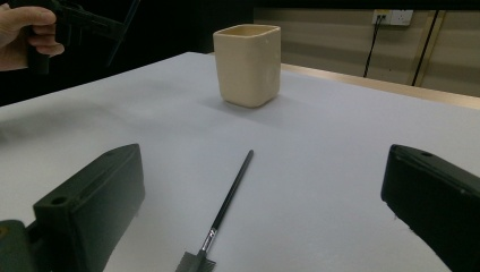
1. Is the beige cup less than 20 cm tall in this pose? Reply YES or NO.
YES.
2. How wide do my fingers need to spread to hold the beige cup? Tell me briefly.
roughly 9.5 cm
